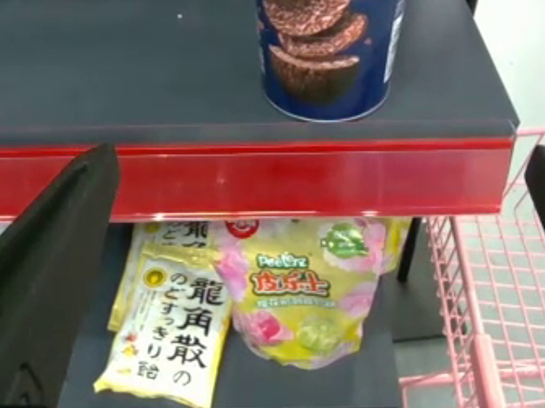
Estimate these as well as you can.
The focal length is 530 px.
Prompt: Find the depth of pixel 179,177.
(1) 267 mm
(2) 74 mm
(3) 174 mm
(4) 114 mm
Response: 1

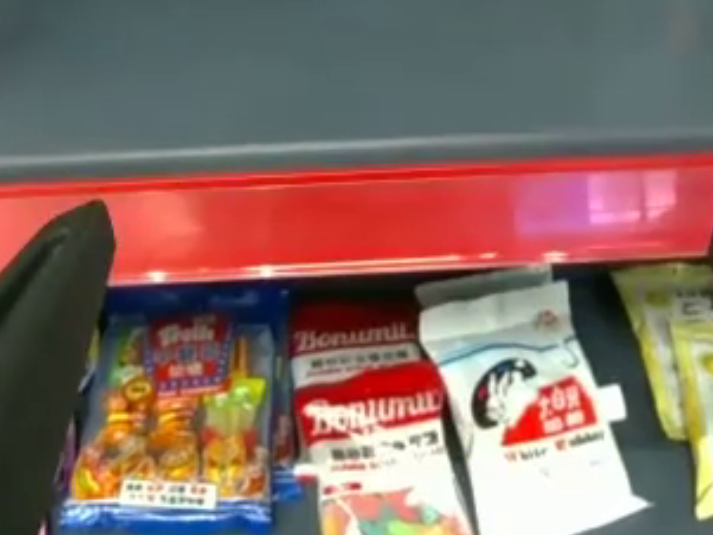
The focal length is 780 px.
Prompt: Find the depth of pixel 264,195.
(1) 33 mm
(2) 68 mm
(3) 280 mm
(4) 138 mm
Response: 3

